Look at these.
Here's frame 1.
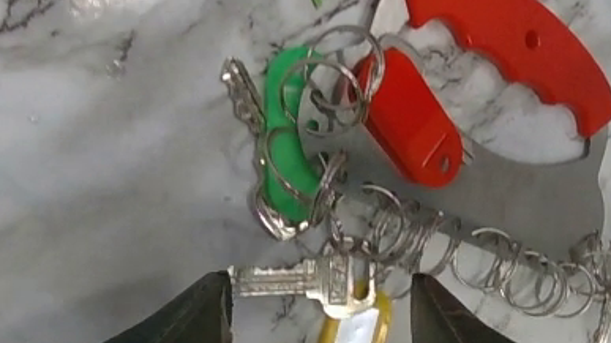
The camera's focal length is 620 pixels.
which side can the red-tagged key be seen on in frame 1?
Right.

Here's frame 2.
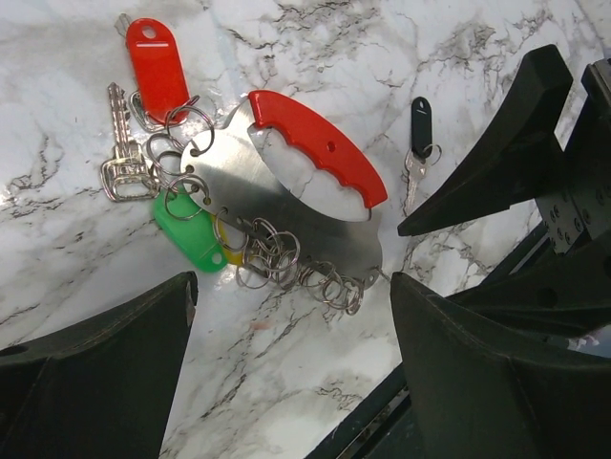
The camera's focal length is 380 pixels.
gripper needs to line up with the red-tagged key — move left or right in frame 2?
Left.

